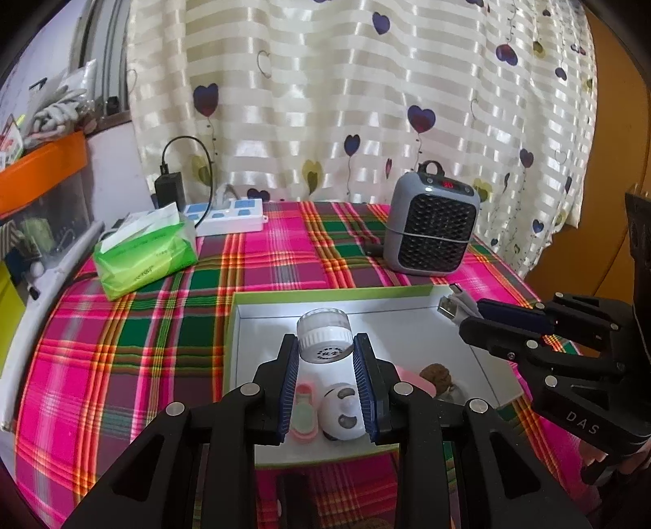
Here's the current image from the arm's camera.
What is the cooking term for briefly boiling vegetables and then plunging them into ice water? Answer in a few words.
blanching

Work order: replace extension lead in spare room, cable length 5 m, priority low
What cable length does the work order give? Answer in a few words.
5 m

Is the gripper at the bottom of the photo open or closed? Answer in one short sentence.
Its jaws are partly open, with a gap between them.

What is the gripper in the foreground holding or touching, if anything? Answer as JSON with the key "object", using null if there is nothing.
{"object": "small white jar"}

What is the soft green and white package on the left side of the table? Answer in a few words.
a pack of tissues

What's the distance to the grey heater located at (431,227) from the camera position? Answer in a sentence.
The grey heater located at (431,227) appears at a camera distance of 0.273 meters.

